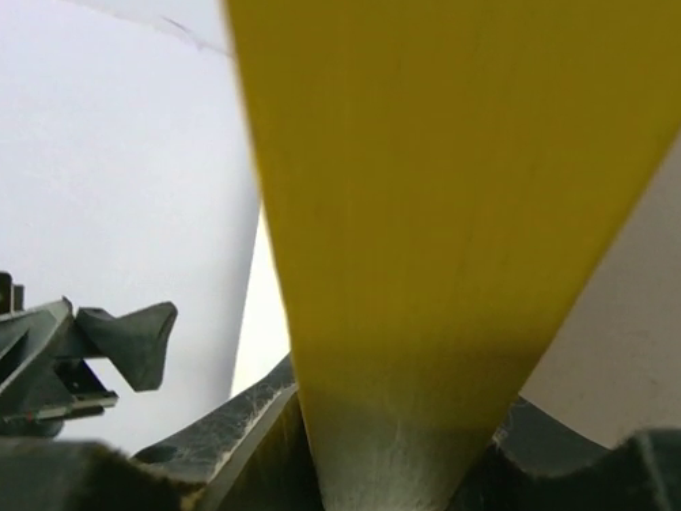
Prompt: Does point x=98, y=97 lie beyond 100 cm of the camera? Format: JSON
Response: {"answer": false}

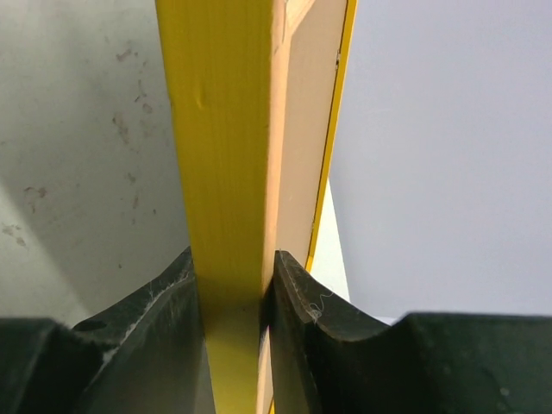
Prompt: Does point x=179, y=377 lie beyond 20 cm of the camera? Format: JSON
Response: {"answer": false}

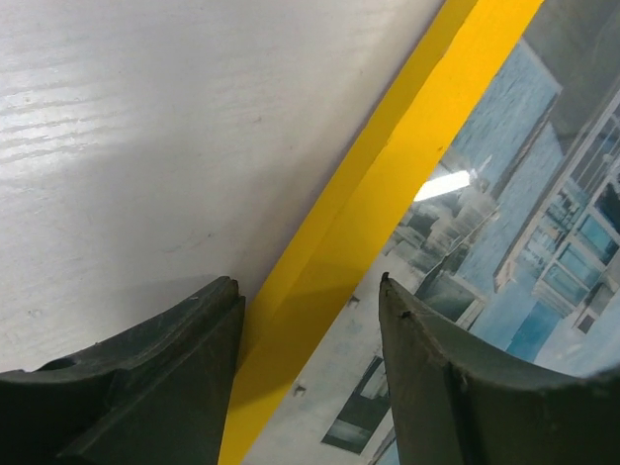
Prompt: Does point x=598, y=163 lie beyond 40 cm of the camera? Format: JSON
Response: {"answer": false}

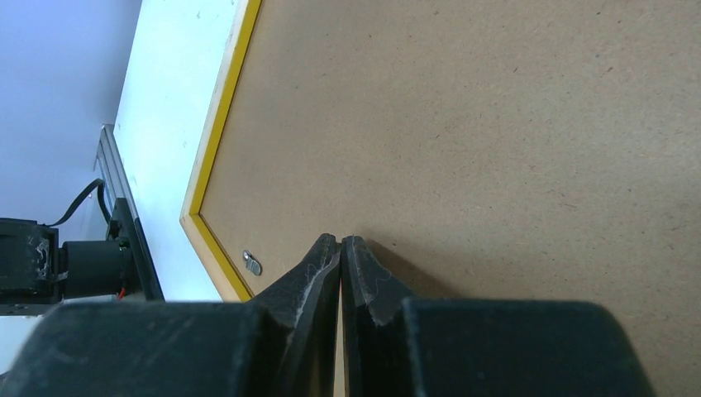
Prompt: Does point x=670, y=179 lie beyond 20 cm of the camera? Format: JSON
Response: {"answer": false}

